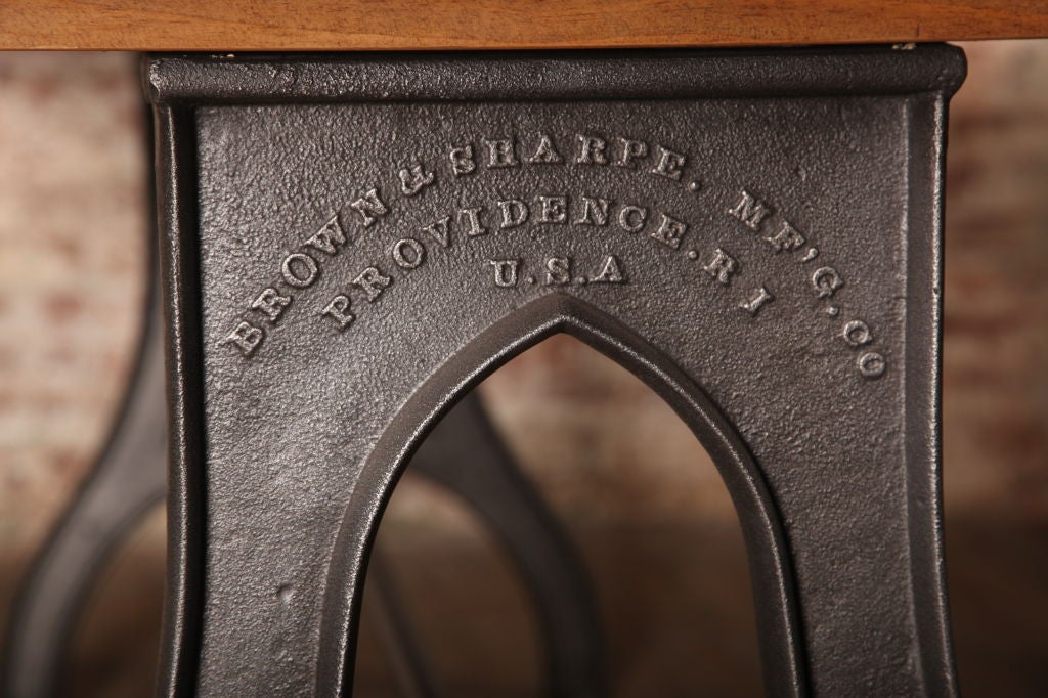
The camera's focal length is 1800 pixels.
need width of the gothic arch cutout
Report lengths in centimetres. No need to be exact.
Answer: around 11 cm
